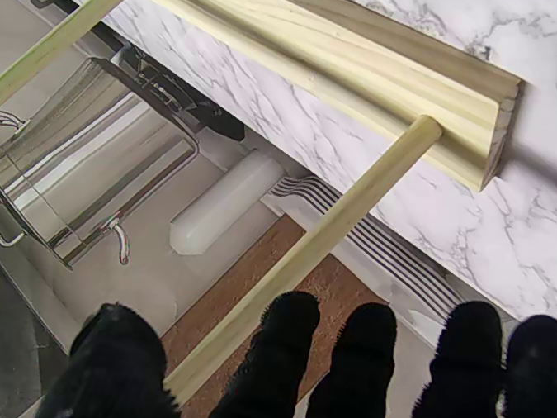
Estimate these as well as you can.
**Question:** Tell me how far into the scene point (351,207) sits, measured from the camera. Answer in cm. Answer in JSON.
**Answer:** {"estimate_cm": 23.0}

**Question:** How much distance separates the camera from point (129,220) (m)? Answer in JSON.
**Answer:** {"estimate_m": 0.579}

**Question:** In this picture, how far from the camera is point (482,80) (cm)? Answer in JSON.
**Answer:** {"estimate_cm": 19.6}

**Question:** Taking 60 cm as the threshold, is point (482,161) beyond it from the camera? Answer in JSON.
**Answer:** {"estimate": false}

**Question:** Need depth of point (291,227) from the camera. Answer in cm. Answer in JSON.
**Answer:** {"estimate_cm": 53.1}

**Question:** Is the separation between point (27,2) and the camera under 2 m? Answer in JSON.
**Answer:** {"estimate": true}

